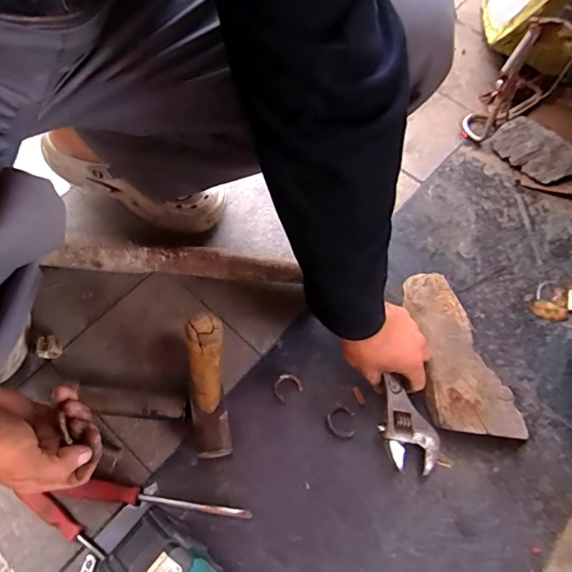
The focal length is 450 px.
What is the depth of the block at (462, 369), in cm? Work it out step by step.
Opposite edges: (412, 275), (506, 438)
Actual size across the line of sight ~ 25.0 cm
Size in the image = sqrt((506 - 412)**2 + (438 - 275)**2) = 188 px
Depth = focal length * actual size / size in the image = 450 * 25.0 / 188 = 59.8 cm
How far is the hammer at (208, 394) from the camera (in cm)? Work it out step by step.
Opposite edges: (201, 312), (213, 458)
Actual size across the line of sight ~ 14.5 cm
Size in the image = sqrt((213 - 201)**2 + (458 - 312)**2) = 146 px
Depth = focal length * actual size / size in the image = 450 * 14.5 / 146 = 44.7 cm
